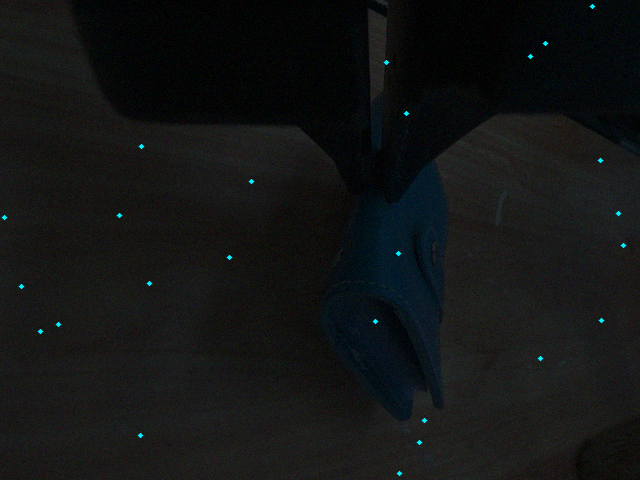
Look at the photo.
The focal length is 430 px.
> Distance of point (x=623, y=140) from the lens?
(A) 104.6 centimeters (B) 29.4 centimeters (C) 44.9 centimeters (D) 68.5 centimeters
C
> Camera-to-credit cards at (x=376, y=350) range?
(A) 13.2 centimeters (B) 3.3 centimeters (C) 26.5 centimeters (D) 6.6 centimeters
A
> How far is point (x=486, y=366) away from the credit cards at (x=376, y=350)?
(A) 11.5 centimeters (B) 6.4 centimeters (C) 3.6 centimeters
A
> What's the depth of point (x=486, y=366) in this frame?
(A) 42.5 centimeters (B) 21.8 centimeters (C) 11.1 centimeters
B
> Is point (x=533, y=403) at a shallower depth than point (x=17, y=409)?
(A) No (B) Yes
A
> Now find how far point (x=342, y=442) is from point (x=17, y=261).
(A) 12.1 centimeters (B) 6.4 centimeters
A
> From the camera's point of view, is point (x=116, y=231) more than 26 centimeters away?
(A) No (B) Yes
A
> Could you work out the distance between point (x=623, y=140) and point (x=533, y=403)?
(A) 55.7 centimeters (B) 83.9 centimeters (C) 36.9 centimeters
C
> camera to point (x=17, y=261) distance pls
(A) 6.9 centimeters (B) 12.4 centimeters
B
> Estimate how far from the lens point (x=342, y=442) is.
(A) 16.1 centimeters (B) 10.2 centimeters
A
